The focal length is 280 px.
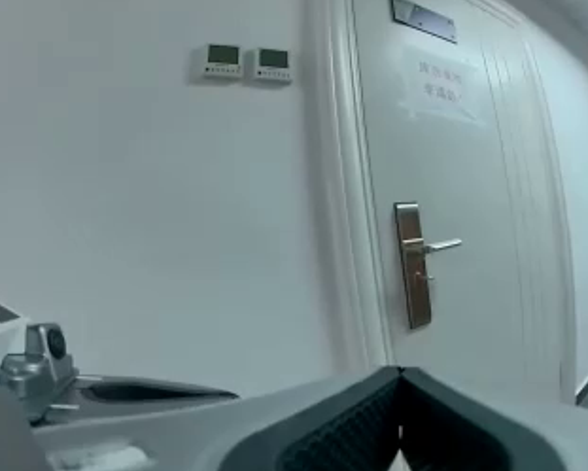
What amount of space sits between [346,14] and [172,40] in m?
0.443

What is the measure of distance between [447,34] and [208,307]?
3.468ft

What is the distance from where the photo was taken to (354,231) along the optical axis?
2.080 ft

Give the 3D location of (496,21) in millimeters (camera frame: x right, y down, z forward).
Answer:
(781, -943, 826)

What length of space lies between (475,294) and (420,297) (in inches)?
8.65

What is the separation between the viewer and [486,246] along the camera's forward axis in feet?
2.427

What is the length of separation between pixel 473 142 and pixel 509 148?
0.202m

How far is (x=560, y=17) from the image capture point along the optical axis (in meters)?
1.051

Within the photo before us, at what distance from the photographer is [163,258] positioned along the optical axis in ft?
1.795

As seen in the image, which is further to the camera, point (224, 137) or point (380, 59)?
point (380, 59)

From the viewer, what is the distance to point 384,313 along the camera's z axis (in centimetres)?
65.2

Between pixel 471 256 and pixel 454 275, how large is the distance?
91 millimetres

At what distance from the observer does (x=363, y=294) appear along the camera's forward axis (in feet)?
2.070

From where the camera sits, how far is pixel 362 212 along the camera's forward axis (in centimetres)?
64.0

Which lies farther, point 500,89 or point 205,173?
point 500,89

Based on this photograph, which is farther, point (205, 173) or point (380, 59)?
point (380, 59)

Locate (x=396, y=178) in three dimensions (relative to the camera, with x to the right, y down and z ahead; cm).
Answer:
(24.8, -14.4, 67.6)

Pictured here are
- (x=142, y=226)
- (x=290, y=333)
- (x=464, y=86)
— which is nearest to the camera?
(x=142, y=226)

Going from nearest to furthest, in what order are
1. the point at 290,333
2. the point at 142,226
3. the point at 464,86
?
1. the point at 142,226
2. the point at 290,333
3. the point at 464,86

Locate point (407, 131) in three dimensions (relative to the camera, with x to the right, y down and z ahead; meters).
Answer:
(0.287, -0.281, 0.690)

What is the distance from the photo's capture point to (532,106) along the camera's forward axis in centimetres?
83.8

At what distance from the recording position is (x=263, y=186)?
0.595m

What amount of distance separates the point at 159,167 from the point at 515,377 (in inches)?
47.46
